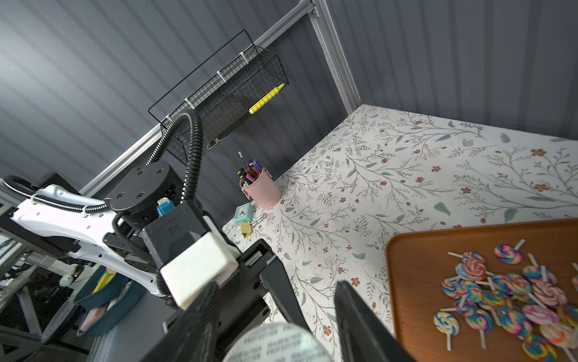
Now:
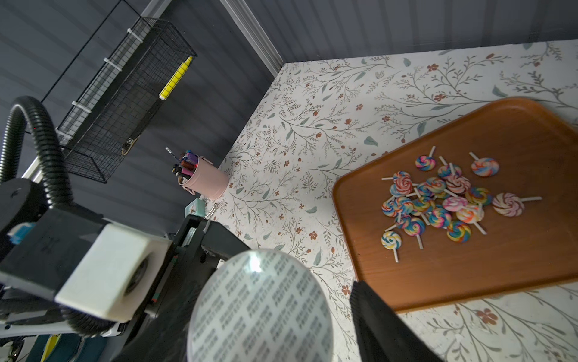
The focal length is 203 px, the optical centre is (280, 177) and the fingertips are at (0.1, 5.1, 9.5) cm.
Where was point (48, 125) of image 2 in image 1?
[200, 132]
